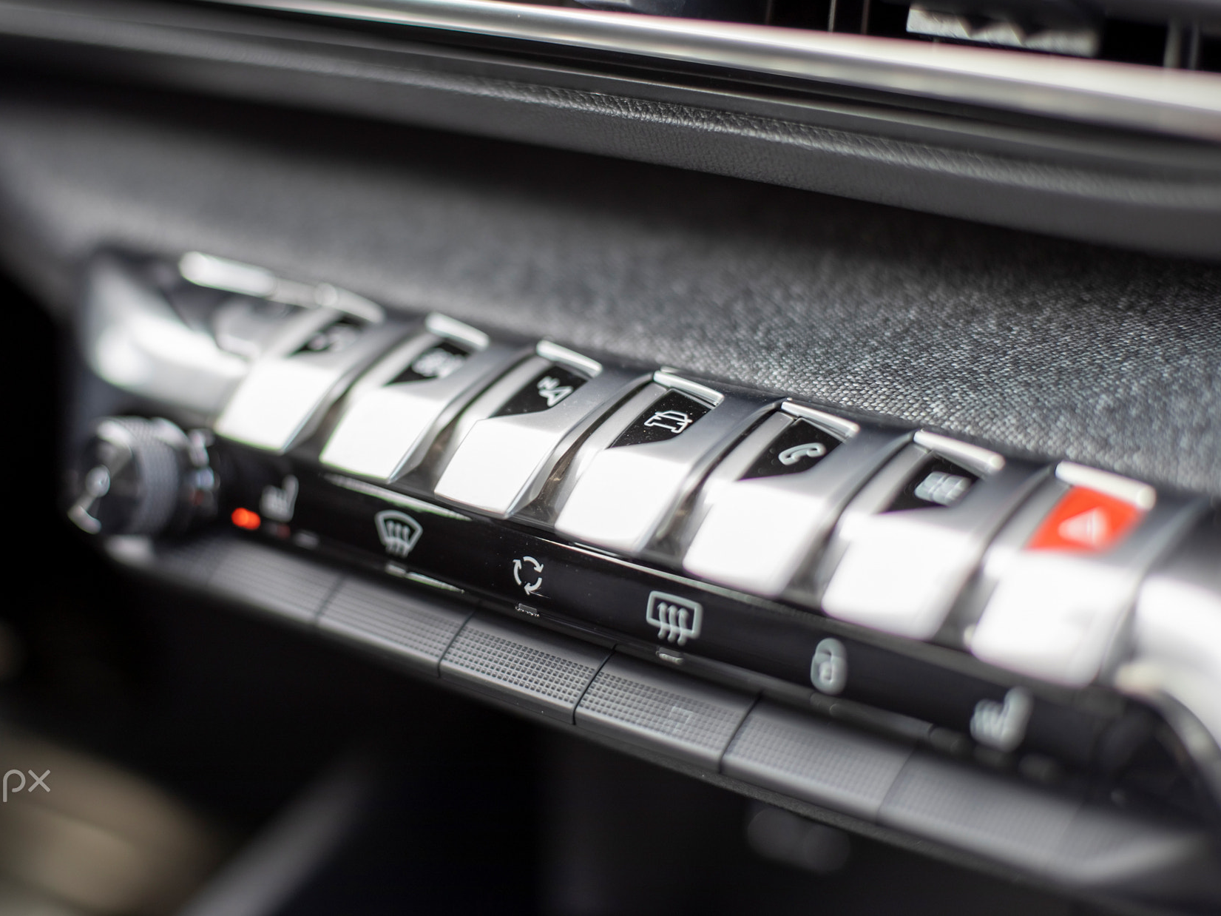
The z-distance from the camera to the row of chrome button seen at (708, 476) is 23.6cm.
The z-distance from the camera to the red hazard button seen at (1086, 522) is 21.6cm.
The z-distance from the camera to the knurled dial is 29.1cm.
